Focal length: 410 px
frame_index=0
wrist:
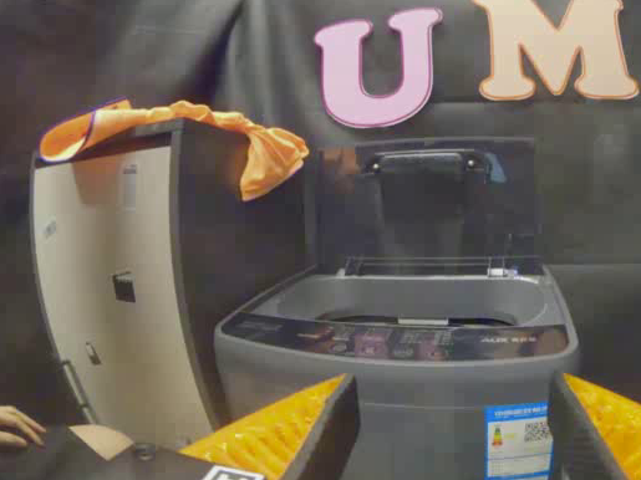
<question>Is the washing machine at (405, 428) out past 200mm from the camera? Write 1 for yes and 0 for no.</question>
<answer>1</answer>
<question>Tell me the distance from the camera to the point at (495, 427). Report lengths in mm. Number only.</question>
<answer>272</answer>
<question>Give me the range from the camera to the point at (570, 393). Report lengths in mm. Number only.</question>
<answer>106</answer>
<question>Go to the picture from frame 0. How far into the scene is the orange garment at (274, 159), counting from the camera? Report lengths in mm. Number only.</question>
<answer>521</answer>
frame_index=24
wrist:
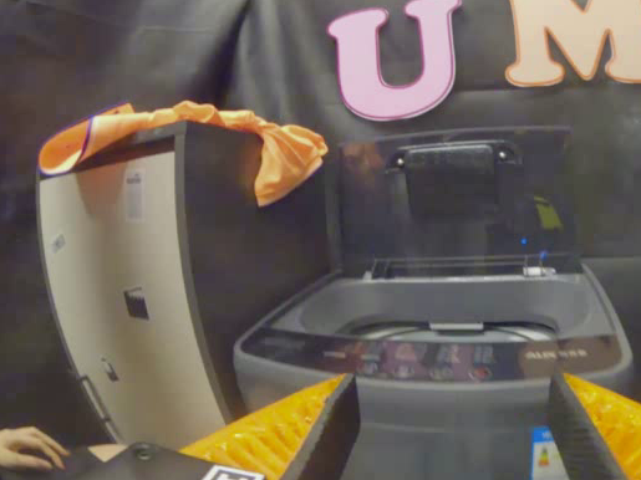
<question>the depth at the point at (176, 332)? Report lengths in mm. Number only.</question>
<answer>409</answer>
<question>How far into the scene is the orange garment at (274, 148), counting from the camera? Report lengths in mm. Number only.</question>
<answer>472</answer>
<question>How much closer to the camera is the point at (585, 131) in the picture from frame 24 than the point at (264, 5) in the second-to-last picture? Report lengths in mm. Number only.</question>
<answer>348</answer>
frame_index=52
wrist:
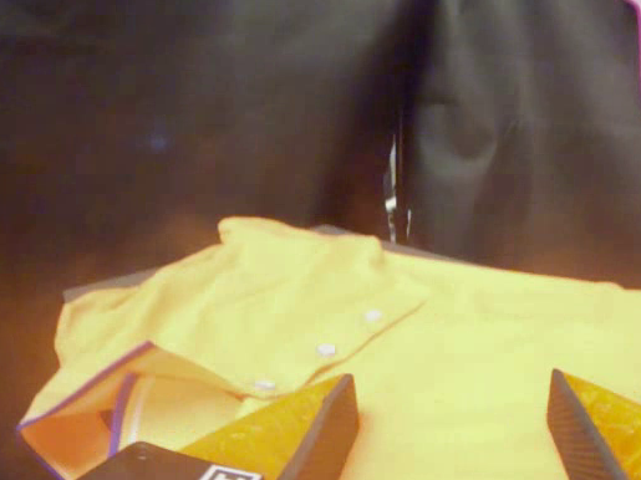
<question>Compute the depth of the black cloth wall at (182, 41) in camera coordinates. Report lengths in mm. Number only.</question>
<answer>448</answer>
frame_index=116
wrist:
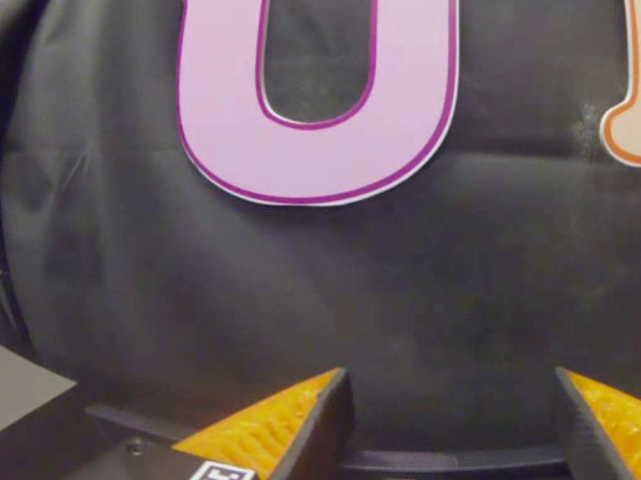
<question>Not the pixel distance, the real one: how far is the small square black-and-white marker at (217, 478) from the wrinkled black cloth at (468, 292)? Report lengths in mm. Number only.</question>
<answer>252</answer>
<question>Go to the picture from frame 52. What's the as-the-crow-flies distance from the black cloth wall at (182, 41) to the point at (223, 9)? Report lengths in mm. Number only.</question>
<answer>69</answer>
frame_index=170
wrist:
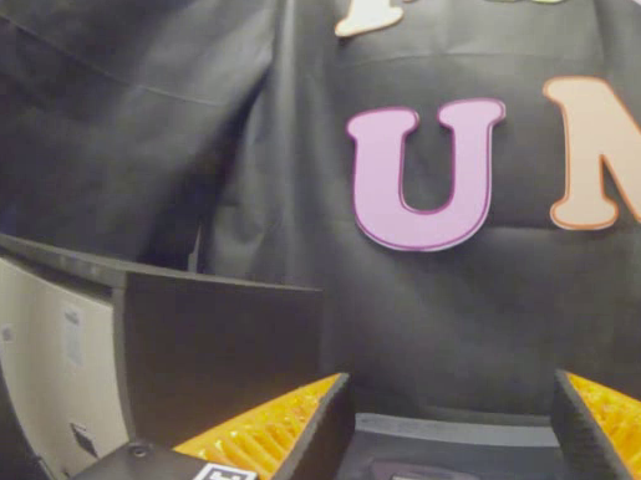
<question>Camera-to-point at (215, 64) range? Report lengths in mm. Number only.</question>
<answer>855</answer>
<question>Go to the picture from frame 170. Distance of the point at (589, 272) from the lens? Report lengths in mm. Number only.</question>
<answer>511</answer>
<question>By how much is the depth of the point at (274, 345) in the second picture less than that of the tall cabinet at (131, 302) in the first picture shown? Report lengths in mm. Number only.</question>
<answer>58</answer>
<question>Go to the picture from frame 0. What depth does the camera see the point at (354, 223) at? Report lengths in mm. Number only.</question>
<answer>857</answer>
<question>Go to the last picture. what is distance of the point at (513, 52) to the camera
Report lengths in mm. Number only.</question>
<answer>627</answer>
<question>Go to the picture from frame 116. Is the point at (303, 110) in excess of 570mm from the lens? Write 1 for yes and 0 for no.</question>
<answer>0</answer>
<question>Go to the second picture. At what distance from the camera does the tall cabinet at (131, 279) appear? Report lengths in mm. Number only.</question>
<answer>418</answer>
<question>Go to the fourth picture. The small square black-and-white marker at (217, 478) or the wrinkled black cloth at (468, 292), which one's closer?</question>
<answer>small square black-and-white marker</answer>
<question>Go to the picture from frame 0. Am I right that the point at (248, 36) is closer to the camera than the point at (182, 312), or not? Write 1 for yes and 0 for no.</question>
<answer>0</answer>
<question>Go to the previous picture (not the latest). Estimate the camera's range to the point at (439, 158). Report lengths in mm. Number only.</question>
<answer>270</answer>
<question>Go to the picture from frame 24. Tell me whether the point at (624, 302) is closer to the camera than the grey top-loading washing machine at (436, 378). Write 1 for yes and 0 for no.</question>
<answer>0</answer>
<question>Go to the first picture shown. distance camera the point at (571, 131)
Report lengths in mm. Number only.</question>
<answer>644</answer>
